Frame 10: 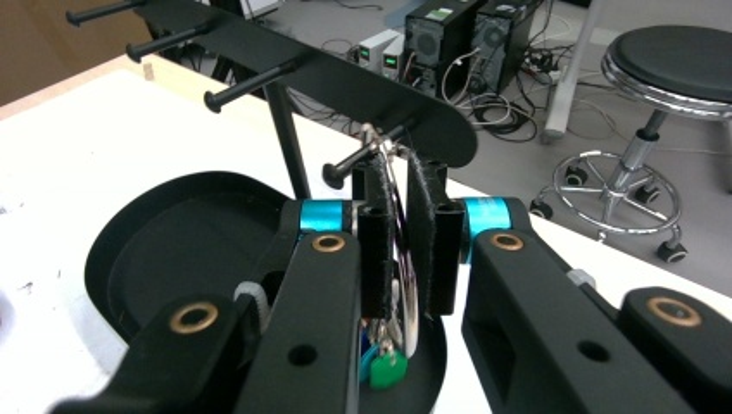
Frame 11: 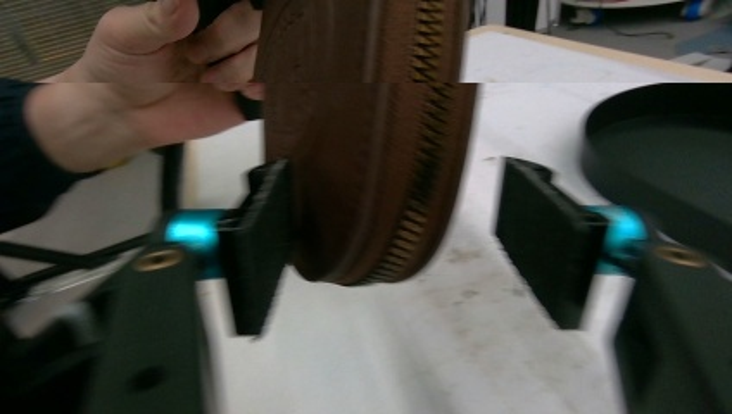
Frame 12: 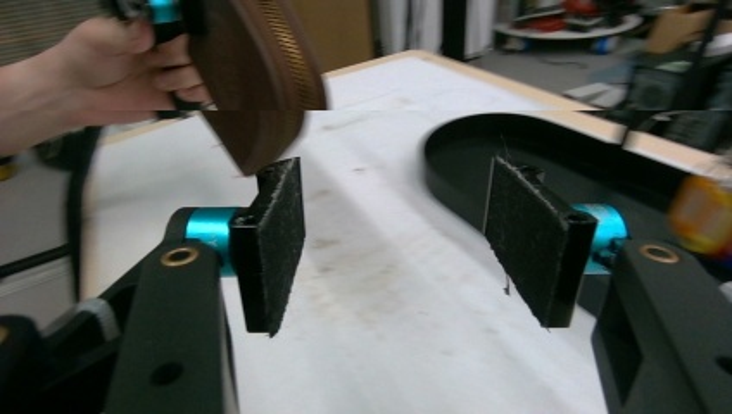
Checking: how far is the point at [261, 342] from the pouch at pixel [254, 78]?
0.164 metres.
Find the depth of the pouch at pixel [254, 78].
0.175 metres.
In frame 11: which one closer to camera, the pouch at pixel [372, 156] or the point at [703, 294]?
The point at [703, 294].
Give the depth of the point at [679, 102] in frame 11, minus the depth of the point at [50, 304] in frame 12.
-0.903 metres.
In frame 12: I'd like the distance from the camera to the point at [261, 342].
0.243 metres.
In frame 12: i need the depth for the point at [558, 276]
0.079 metres.
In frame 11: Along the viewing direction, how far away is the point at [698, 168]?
0.266 metres.
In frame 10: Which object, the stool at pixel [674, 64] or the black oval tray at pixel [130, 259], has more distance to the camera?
The stool.
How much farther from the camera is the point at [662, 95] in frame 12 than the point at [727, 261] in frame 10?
0.242 metres.
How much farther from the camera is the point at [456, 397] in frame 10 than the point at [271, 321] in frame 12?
0.155 metres.
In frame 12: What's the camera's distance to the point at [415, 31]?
1.309 metres.
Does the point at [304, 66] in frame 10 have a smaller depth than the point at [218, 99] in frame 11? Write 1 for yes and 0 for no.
1
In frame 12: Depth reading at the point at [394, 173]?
0.385 metres.
